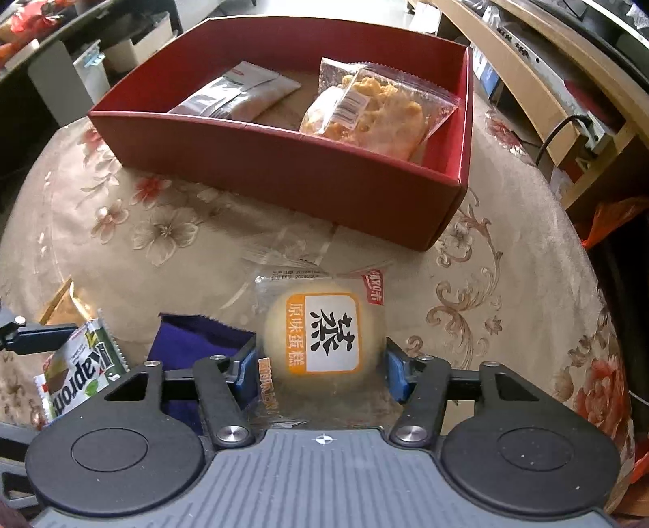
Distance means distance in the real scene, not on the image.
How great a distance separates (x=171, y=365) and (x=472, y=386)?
146 mm

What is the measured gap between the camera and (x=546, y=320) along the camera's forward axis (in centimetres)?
16.4

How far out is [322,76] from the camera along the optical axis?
7.25 inches

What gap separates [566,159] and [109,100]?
1.451ft

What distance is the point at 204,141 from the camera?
0.158 m

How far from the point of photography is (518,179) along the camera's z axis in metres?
0.208

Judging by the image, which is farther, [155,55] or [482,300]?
[155,55]

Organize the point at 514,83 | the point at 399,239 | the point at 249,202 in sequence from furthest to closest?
the point at 514,83 > the point at 249,202 > the point at 399,239

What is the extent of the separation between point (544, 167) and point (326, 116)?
488 millimetres

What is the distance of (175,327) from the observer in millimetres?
161

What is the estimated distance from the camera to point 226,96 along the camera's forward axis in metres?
0.207

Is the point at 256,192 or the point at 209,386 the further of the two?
the point at 256,192

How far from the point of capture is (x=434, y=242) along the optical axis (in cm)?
17.2

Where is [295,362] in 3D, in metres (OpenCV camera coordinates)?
(-0.011, 0.032, 0.107)

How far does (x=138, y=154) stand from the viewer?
19.6cm

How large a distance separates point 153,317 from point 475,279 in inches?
8.15

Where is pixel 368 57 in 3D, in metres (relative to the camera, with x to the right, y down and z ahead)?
(0.041, -0.202, 0.227)
